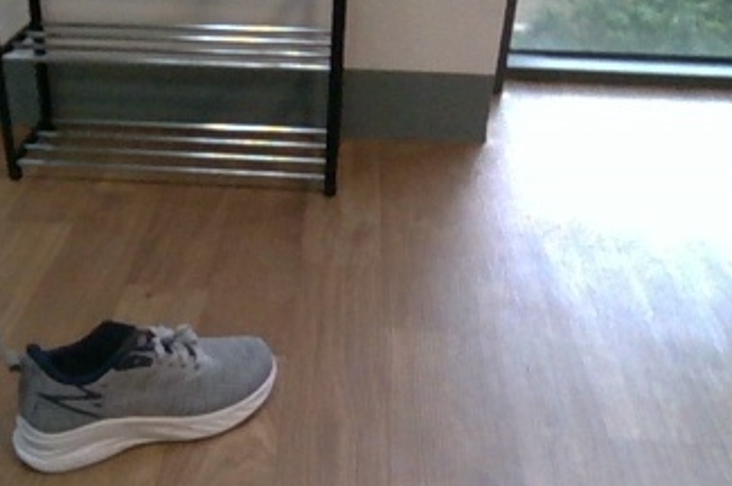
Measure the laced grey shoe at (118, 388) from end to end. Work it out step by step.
True span: about 26.1 cm
Edges: (18, 412), (272, 352)
Apparent span = sqrt((272 - 18)^2 + (412 - 352)^2) = 261 px
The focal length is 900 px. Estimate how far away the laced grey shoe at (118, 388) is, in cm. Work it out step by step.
Depth = focal length * true span / apparent span = 900 * 26.1 / 261 = 90.0 cm
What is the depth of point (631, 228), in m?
1.266
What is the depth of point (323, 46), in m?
1.462
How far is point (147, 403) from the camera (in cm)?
85.2
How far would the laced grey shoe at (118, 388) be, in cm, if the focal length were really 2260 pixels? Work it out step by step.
Depth = focal length * true span / apparent span = 2260 * 26.1 / 261 = 226.0 cm
